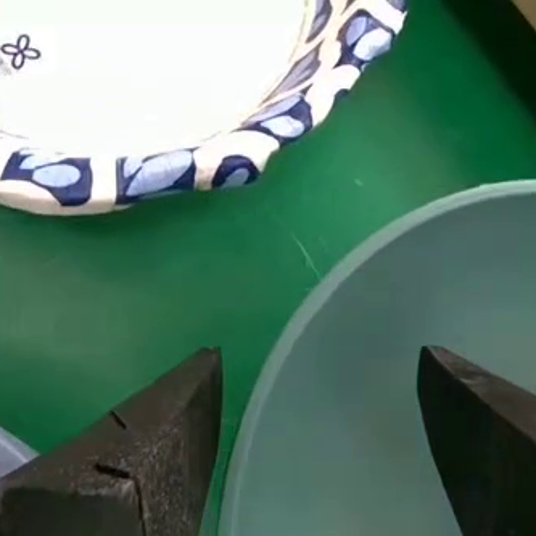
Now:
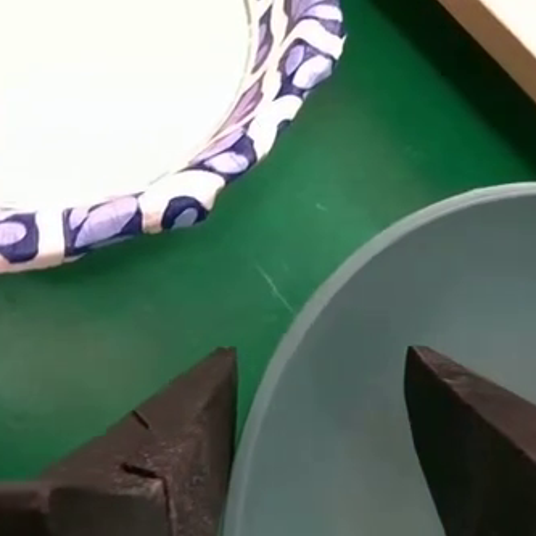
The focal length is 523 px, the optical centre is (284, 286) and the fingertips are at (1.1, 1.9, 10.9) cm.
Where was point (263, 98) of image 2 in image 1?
[320, 66]
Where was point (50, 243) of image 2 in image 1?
[102, 190]
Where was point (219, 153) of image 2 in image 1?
[275, 116]
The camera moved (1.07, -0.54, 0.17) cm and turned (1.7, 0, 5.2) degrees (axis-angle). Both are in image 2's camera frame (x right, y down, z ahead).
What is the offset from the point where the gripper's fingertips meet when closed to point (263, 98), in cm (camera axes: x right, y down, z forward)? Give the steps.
Same point in image 1: (320, 66)
Lens distortion: small
With the camera's turn undone = (320, 66) rotated by (-1.7, 0, -5.2) degrees = (300, 82)
Parallax in x = 300 - 263 = 37 px
Pixels from centre = 300 - 284 = 16 px
Depth = (focal length * move right - pixels from centre * move ahead) / parallax = (523 * 1.07 - 16 * 0.17) / 37 = (559.61 - 2.72) / 37 = 556.89 / 37 = 15.1 cm
Right of the camera = (x - centre x) * depth / focal length = (263 - 284) * 15.1 / 523 = -0.6 cm
Down from the camera = (y - centre y) * depth / focal length = (98 - 286) * 15.1 / 523 = -5.4 cm
From the fingertips = (right, down, depth) - fingertips = (-0.6, -5.4, 15.1) - (1.1, 1.9, 10.9) = (-1.7, -7.3, 4.2) cm
Between the fingers? no
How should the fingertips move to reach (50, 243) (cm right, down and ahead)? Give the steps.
Same point in image 1: (102, 190)
Lens distortion: small
With the camera's turn undone = (102, 190) rotated by (-1.7, 0, -5.2) degrees = (96, 223)
Parallax in x = 96 - 50 = 46 px
Pixels from centre = 96 - 284 = -188 px
Depth = (focal length * move right - pixels from centre * move ahead) / parallax = (523 * 1.07 - (-188) * 0.17) / 46 = (559.61 - (-31.96)) / 46 = 591.57 / 46 = 12.9 cm
Right of the camera = (x - centre x) * depth / focal length = (50 - 284) * 12.9 / 523 = -5.8 cm
Down from the camera = (y - centre y) * depth / focal length = (243 - 286) * 12.9 / 523 = -1.1 cm
From the fingertips = (right, down, depth) - fingertips = (-5.8, -1.1, 12.9) - (1.1, 1.9, 10.9) = (-6.9, -3.0, 2.0) cm
Between the fingers? no
